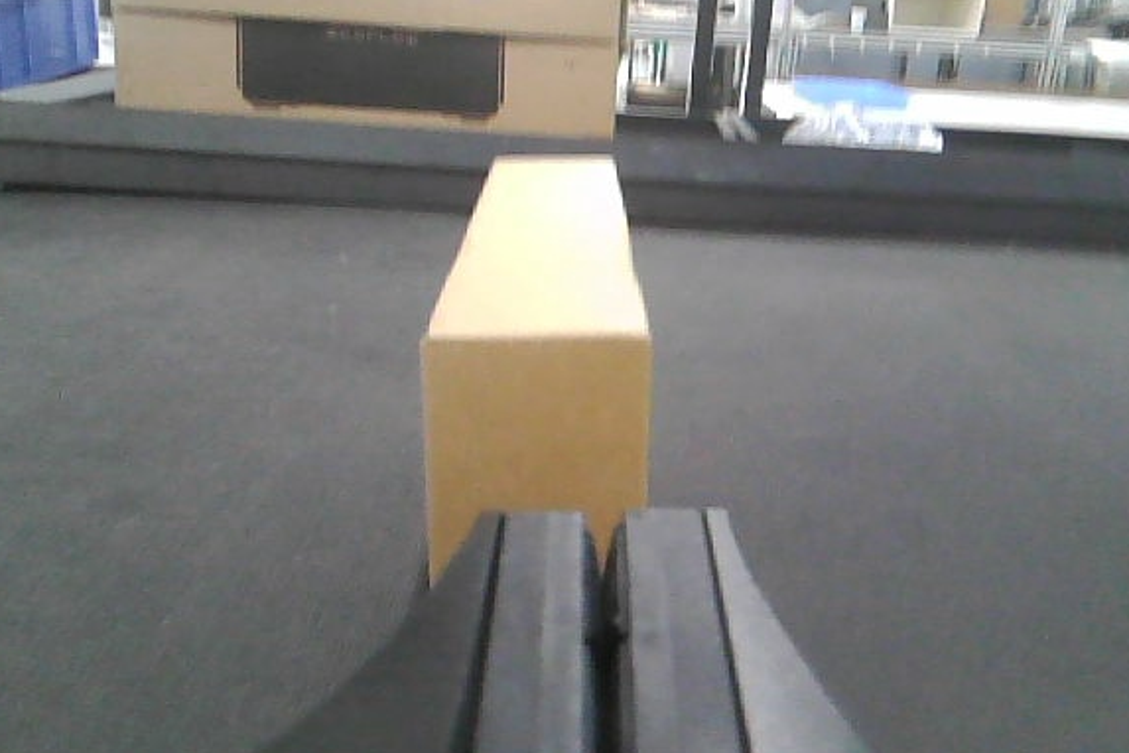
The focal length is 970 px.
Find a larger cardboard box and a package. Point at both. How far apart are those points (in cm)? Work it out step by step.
Larger cardboard box: pixel (369, 22), depth ≈ 91.1 cm
Package: pixel (536, 361), depth ≈ 22.8 cm
Difference across the image ≈ 33.7 cm
Depth difference = 91.1 - 22.8 = 68.3 cm
Straight-line distance = sqrt(difference across the image^2 + depth difference^2) = sqrt(33.7^2 + 68.3^2) = 76.2 cm
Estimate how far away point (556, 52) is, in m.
0.923
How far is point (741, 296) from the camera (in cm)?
74.2
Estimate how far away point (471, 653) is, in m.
0.093
